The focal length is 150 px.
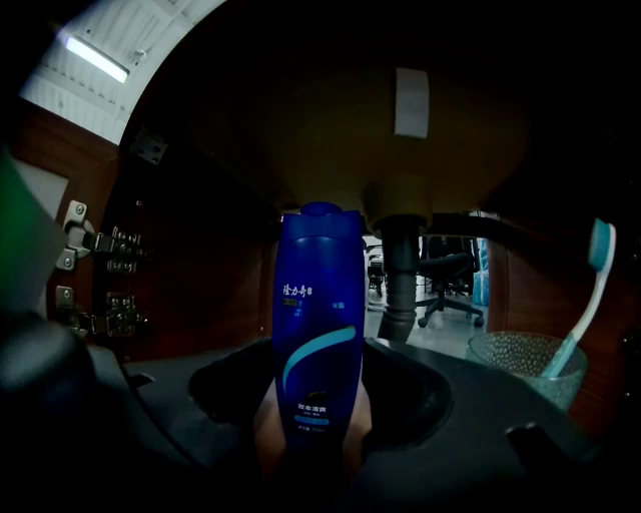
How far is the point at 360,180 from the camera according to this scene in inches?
5.57

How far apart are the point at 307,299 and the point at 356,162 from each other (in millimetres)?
125

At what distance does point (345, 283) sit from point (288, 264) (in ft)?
0.10

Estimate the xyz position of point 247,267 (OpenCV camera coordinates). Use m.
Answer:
(-0.160, 0.009, 0.314)

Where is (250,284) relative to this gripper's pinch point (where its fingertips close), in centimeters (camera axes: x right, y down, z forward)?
(-15.0, -0.6, 21.6)

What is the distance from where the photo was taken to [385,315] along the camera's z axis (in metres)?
0.15

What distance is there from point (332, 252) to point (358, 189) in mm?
119

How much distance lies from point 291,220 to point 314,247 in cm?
2.2

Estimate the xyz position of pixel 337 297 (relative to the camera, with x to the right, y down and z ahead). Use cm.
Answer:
(0.8, 1.7, 7.2)

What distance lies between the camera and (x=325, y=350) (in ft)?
0.23

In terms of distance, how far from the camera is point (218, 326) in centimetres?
23.2

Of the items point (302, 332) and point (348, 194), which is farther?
point (348, 194)

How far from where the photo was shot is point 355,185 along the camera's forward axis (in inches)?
5.96

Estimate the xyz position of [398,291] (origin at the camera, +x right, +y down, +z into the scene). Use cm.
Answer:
(7.5, 2.7, 13.6)

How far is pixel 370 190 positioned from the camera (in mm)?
143

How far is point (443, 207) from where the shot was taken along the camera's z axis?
0.543 feet

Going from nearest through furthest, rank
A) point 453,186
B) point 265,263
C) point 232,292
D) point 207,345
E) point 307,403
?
1. point 307,403
2. point 453,186
3. point 207,345
4. point 232,292
5. point 265,263

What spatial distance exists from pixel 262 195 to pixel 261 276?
0.20 metres

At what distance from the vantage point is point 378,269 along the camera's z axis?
1403 millimetres

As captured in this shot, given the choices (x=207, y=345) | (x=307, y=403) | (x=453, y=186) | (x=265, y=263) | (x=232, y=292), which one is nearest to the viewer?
(x=307, y=403)

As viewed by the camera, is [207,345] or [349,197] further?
[207,345]

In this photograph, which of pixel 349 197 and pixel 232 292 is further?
pixel 232 292

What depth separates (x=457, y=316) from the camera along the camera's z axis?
3.071ft

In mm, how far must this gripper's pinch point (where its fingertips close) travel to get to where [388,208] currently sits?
128

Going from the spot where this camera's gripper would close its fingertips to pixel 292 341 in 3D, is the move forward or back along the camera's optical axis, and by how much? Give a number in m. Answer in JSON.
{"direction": "back", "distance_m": 0.034}

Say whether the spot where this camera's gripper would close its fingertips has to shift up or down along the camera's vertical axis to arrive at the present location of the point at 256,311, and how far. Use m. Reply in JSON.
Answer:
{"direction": "down", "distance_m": 0.062}

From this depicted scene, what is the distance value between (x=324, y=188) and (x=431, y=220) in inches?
4.90
